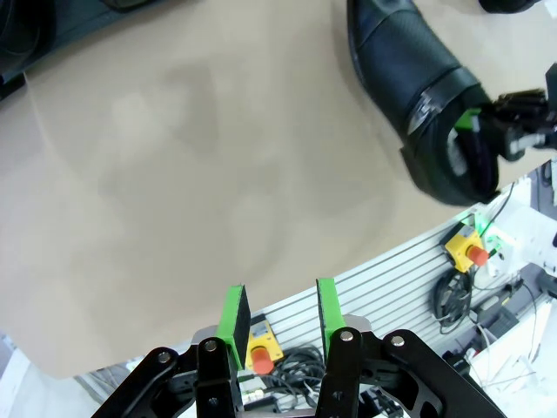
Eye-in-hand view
> Straight-line distance, the surface at (125, 56) to the surface at (46, 406)? In meters, please. Reply in plain English.
A string stretched from the surface at (125, 56) to the surface at (46, 406) would measure 1.677 m.
> Give the range difference of the surface at (125, 56) relative to the surface at (484, 139). In meters, please. Reply in plain English.
Behind the surface at (484, 139), at a greater camera distance, sits the surface at (125, 56), by 0.043 m.
> Tell me the distance from the camera to the surface at (502, 205). In meters, please. Reply in plain English.
The picture puts the surface at (502, 205) at a depth of 0.626 m.
> Measure the surface at (414, 98) to the surface at (245, 159), straight line. In meters, please. Reply in plain English.
The straight-line distance between the surface at (414, 98) and the surface at (245, 159) is 0.187 m.
